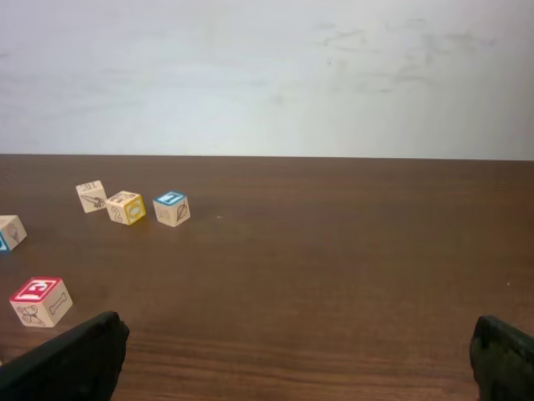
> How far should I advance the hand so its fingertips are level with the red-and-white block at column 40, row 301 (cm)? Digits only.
16.4
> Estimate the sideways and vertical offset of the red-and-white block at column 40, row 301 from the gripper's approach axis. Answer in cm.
left by 21.5, then down by 13.1
